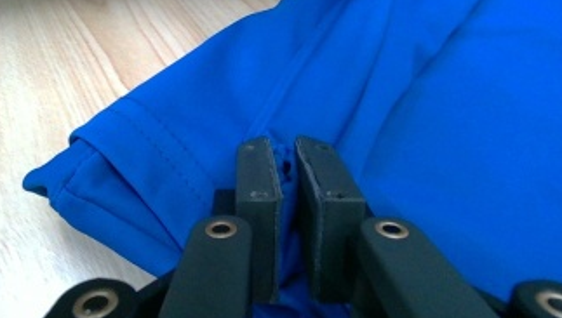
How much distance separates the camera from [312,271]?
0.261 feet

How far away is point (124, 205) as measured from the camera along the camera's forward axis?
0.303ft

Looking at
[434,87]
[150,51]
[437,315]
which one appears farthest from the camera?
[150,51]

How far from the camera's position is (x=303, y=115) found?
0.111 metres

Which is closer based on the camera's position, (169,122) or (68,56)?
(169,122)

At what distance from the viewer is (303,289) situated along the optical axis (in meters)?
0.085

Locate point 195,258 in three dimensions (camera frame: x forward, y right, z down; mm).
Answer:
(62, -14, 16)

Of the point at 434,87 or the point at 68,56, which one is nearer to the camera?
the point at 434,87

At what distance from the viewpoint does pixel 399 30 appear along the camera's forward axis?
14.1 centimetres

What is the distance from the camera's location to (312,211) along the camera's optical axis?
80mm

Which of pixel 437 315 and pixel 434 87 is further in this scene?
pixel 434 87

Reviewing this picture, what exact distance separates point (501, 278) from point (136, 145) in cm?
9.4

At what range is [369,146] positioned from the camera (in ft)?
0.363

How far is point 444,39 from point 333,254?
109 mm

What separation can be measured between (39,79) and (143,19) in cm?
5.3

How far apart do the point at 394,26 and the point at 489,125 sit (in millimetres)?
50

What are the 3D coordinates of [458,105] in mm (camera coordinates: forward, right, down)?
(126, 57, -17)

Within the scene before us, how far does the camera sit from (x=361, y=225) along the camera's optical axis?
7.3 cm

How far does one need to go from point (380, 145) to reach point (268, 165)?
43mm

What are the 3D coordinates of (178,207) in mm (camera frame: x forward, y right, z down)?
(93, -26, 12)

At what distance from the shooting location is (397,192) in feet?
0.336

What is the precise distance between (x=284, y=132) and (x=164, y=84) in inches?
1.82

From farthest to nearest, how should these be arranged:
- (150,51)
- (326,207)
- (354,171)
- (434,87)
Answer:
(150,51)
(434,87)
(354,171)
(326,207)
